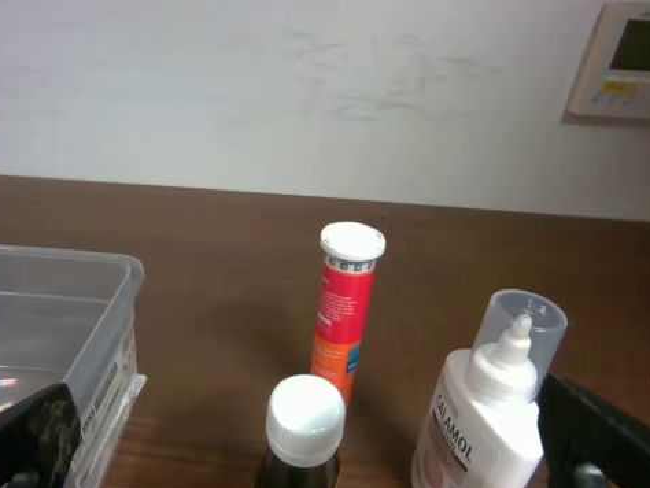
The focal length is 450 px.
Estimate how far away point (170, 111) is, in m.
0.576
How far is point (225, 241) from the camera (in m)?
0.496
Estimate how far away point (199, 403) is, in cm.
29.8
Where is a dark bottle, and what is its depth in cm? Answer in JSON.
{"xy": [307, 405], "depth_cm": 16.4}
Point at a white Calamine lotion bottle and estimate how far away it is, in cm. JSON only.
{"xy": [477, 450], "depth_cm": 18.9}
